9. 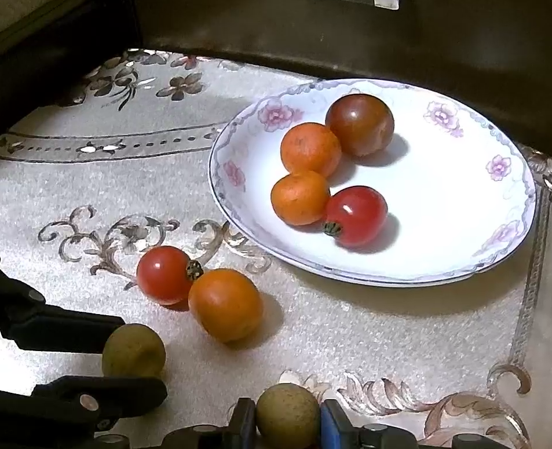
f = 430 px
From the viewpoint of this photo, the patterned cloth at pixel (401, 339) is 18.5cm away.
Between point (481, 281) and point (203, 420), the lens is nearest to point (203, 420).
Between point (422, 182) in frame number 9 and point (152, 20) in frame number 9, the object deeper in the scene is point (152, 20) in frame number 9.
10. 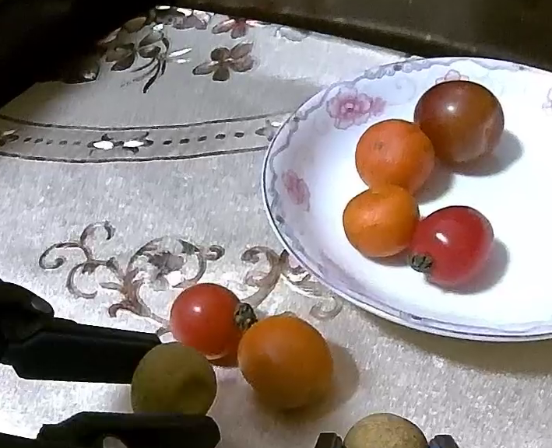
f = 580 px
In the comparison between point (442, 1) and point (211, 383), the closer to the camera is point (211, 383).
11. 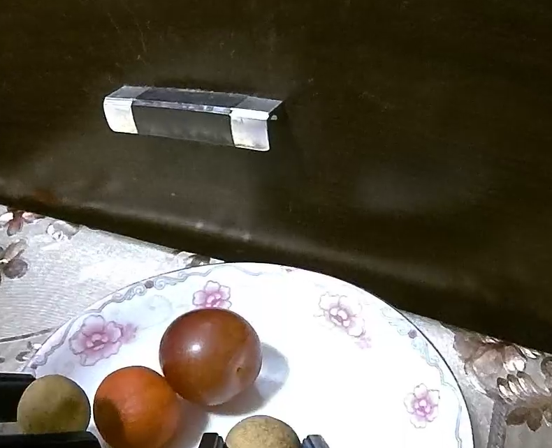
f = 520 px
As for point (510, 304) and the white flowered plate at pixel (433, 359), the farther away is point (510, 304).
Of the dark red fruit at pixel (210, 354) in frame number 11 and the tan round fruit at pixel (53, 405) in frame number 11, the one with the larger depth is the dark red fruit.
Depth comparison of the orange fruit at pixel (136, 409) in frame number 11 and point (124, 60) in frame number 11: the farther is point (124, 60) in frame number 11.
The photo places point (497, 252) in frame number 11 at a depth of 23.2cm.
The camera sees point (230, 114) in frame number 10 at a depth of 33.4cm.
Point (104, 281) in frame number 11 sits 28.0cm from the camera.
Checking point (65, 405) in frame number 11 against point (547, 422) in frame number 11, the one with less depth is point (65, 405) in frame number 11.
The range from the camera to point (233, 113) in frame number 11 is 22.9cm.
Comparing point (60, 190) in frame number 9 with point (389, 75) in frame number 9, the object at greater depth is point (389, 75) in frame number 9.
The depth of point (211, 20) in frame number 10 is 41.2cm.
